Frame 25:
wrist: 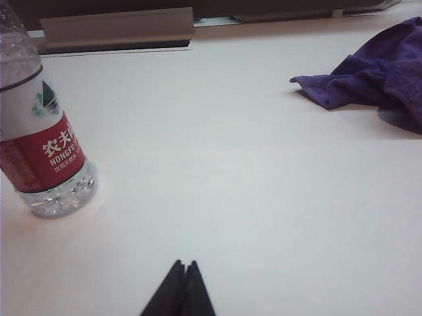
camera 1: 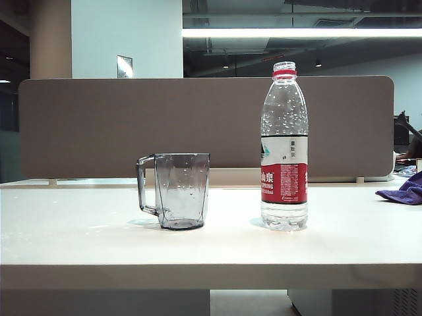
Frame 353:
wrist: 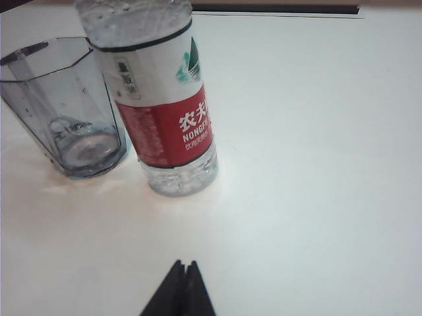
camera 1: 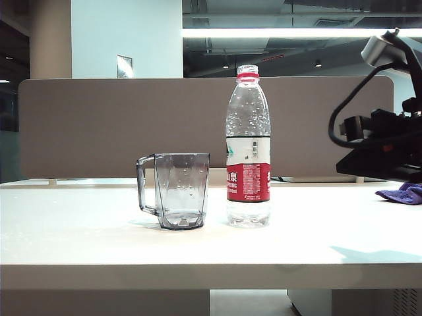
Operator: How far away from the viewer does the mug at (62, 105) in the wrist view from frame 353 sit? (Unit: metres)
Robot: 0.219 meters
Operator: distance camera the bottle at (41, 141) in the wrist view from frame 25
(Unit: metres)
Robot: 0.233 meters
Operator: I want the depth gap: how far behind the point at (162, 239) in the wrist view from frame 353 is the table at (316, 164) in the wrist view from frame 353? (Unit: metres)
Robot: 0.036 meters
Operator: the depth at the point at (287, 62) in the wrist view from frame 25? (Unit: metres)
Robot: 0.508 meters
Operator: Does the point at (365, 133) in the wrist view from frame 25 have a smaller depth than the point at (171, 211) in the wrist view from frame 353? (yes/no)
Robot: no
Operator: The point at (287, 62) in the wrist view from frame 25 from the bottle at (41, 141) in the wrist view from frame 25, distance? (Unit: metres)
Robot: 0.404 meters
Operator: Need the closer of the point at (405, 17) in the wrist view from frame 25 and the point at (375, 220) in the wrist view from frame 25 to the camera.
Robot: the point at (375, 220) in the wrist view from frame 25
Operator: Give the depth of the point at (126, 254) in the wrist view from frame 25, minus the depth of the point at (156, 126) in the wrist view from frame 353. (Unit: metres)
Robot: 0.047 meters
